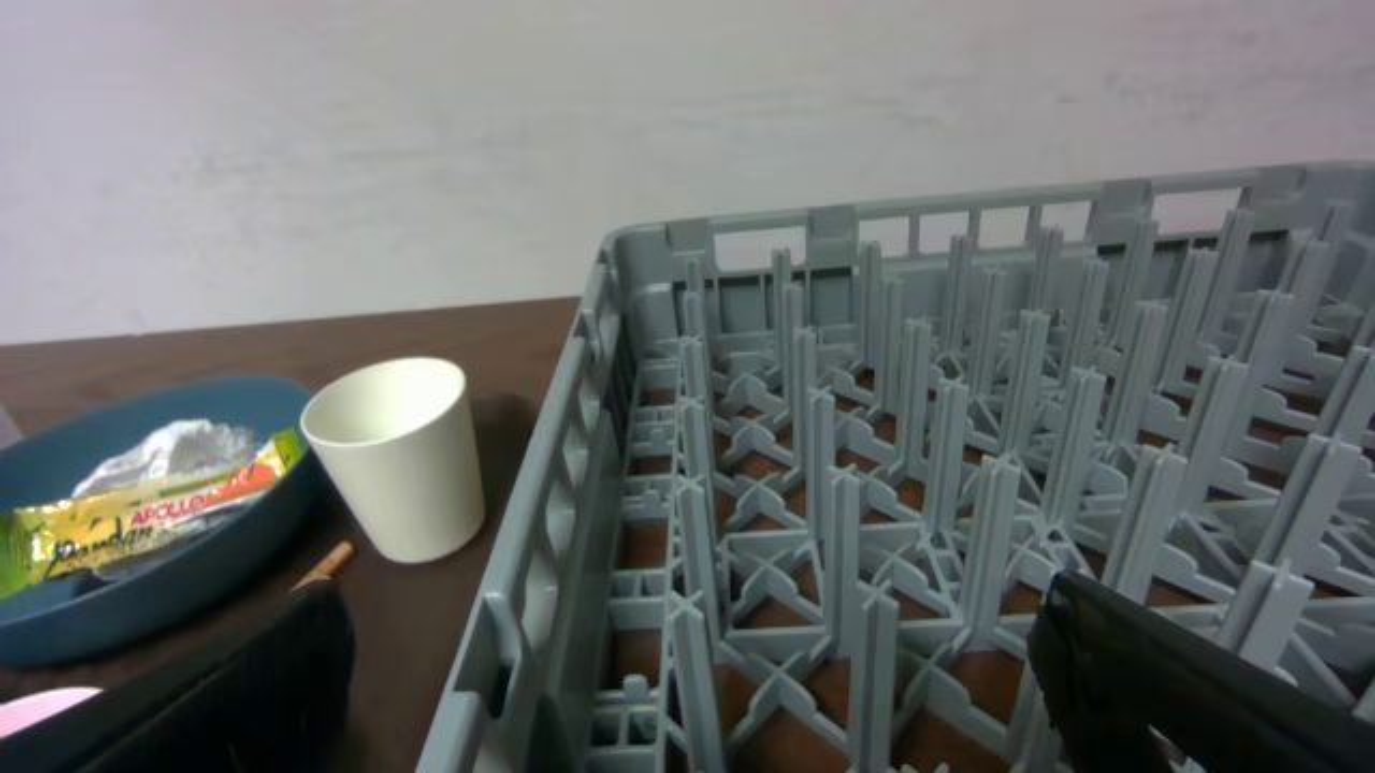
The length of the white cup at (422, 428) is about 10.1 cm.
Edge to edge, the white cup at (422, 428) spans 6.5 cm.
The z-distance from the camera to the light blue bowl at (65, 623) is 28.4 cm.
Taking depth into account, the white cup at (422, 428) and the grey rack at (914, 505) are 23.5 cm apart.
